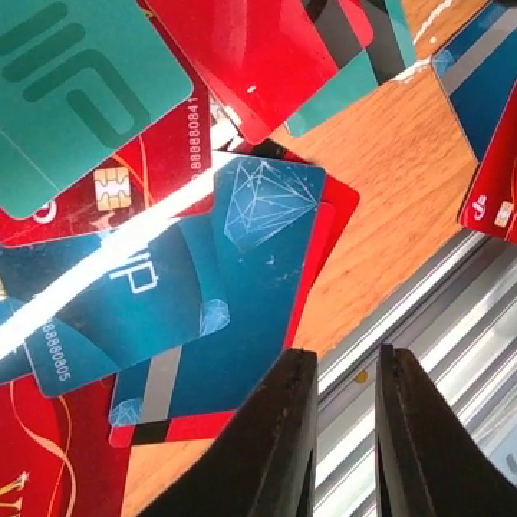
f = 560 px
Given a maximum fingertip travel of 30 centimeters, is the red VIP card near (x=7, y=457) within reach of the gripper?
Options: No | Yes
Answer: Yes
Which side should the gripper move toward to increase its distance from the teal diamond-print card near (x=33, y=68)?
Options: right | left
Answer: right
